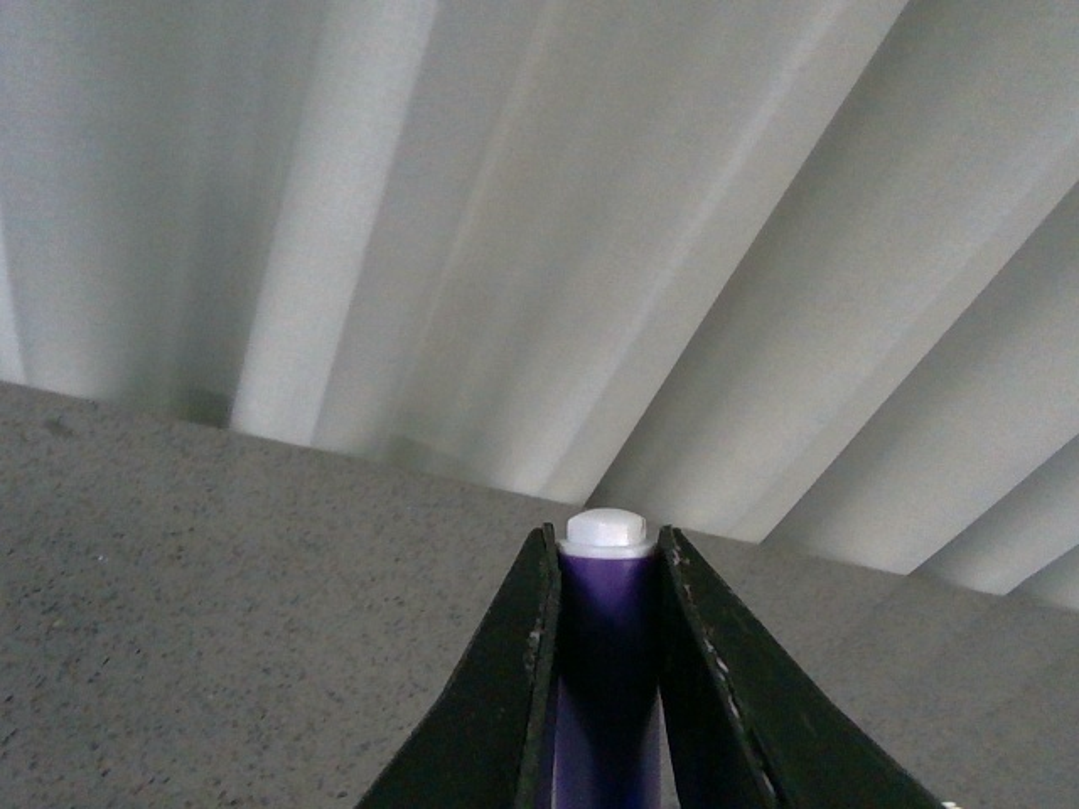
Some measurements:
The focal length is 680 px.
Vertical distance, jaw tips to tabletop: 0.213 metres
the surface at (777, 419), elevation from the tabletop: 0.116 metres
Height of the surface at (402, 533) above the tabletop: 0.000 metres
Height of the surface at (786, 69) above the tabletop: 0.291 metres
